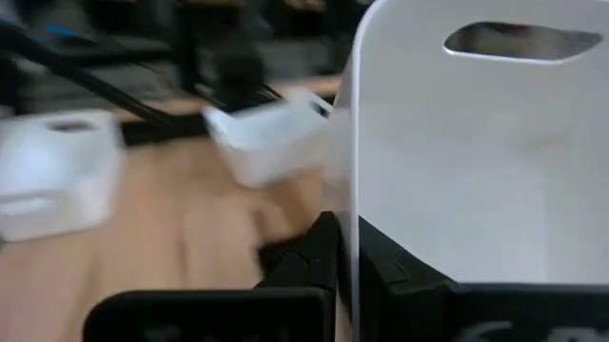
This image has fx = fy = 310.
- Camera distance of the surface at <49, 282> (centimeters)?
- 35.6 cm.
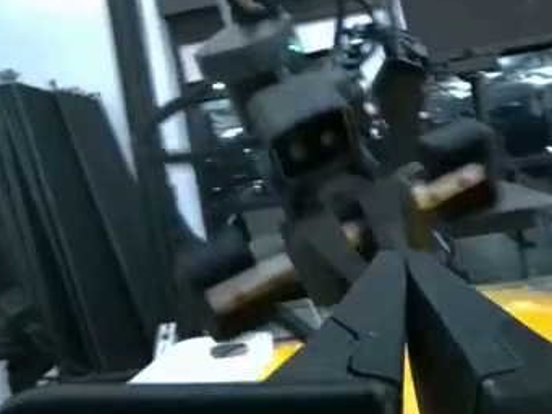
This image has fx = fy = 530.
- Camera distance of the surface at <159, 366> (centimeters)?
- 69.6 cm.
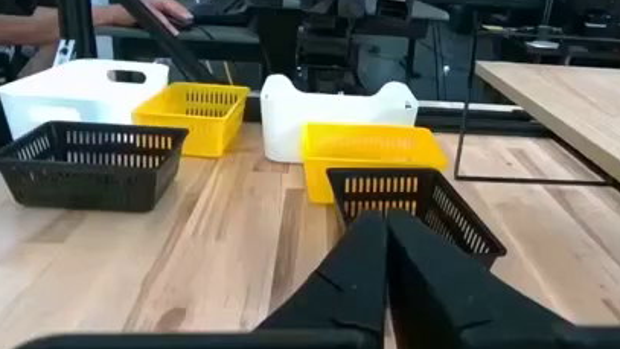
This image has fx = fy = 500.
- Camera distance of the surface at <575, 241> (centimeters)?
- 47.9 cm.
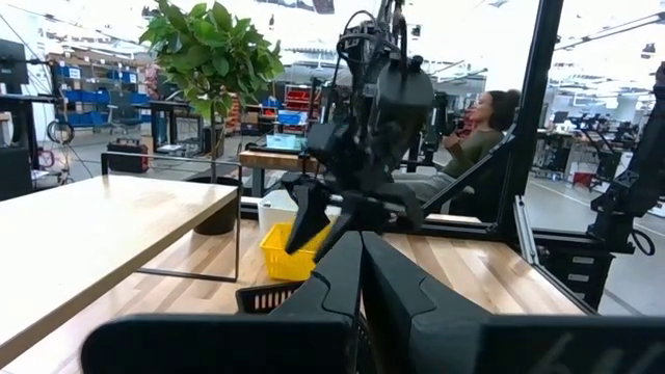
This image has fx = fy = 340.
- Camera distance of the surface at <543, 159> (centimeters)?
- 478.9 cm.
